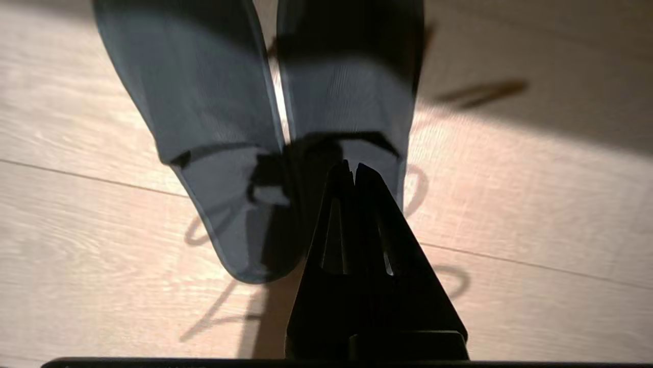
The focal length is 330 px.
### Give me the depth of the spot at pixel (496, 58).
about 26.5 cm

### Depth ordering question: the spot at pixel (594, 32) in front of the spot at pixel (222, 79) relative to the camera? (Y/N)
N

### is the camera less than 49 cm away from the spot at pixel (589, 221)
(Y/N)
Y

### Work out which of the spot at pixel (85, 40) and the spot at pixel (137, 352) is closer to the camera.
the spot at pixel (85, 40)

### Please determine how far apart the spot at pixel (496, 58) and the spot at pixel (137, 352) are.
about 42.3 cm

